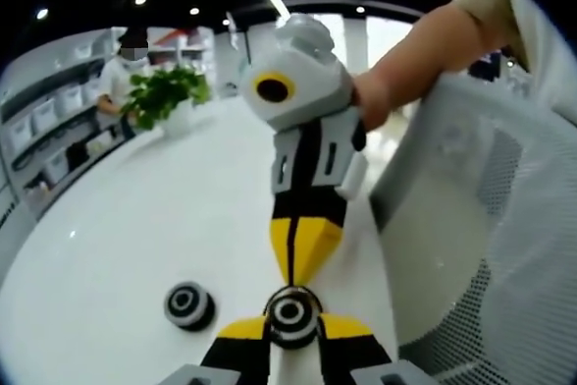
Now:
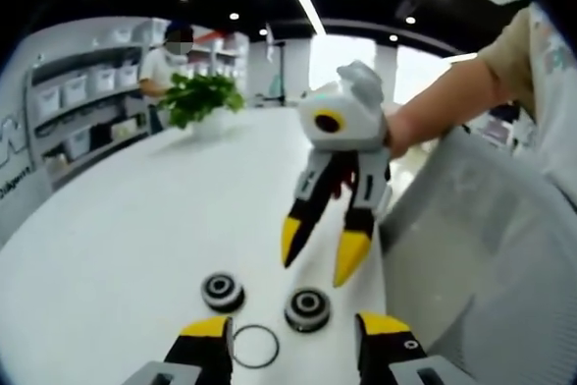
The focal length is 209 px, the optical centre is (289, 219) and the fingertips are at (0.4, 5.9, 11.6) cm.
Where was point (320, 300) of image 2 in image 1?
[304, 306]
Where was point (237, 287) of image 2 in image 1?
[203, 299]
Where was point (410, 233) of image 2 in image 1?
[404, 202]
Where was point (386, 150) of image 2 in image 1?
[353, 110]
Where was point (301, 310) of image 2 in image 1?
[283, 323]
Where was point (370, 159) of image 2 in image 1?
[333, 123]
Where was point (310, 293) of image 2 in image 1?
[290, 298]
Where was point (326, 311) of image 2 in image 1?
[314, 319]
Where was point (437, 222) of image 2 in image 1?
[432, 187]
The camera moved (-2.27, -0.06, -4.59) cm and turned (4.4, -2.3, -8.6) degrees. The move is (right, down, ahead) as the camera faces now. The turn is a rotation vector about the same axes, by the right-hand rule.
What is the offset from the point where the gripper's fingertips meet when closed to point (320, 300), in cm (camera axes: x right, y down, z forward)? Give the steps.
In image 1: (304, 306)
Lens distortion: small
With the camera's turn undone = (304, 306) rotated by (-4.4, 2.3, 8.6) degrees = (298, 328)
Shift in y = 328 - 300 = 28 px
Pixels from centre = 328 - 219 = 109 px
Depth = (focal length * move down - pixels from centre * move ahead) / shift = (209 * (-0.06) - 109 * (-4.59)) / 28 = (-12.54 - (-500.31)) / 28 = 487.77 / 28 = 17.4 cm
Right of the camera ≈ 2.7 cm
Down from the camera ≈ 7.1 cm
From the fingertips = (right, down, depth) - fingertips = (2.7, 7.1, 17.4) - (0.4, 5.9, 11.6) = (2.3, 1.2, 5.8) cm
Between the fingers? no
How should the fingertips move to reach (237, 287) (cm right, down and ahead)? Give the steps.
In image 1: (203, 299)
Lens distortion: too large to triangulate
Estimated depth ≈ 19.3 cm
Right of the camera ≈ -5.0 cm
Down from the camera ≈ 6.6 cm
From the fingertips = (right, down, depth) - fingertips = (-5.0, 6.6, 19.3) - (0.4, 5.9, 11.6) = (-5.4, 0.7, 7.7) cm
Between the fingers? no
